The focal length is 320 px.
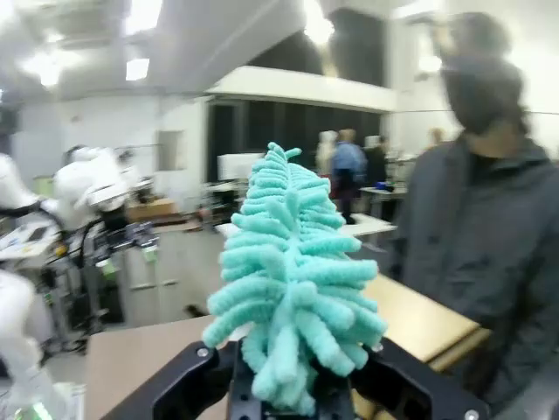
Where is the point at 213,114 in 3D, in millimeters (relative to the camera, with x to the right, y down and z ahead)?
(-1407, -2189, 6302)

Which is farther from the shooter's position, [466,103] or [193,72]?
[193,72]

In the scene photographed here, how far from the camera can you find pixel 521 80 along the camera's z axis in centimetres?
44.2

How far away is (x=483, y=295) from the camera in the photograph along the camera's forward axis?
487mm

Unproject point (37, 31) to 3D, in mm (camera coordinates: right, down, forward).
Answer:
(-2270, -1750, 1913)

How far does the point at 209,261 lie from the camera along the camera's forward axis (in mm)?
3991

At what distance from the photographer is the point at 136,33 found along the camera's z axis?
8.492 ft

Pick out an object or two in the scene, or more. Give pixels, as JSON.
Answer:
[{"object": "duster", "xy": [293, 290]}]

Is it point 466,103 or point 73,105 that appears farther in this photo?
point 73,105

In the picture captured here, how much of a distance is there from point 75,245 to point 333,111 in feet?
22.226

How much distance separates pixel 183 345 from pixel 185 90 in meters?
6.040

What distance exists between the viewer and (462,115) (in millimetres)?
507

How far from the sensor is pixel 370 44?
6.506 meters

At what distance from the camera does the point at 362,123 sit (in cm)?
780.4

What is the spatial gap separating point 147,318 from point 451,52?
271.0 centimetres

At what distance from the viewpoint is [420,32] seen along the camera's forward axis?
515.7cm

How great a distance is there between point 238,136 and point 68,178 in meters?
6.257

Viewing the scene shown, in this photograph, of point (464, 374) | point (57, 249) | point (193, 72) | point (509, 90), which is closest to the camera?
point (509, 90)
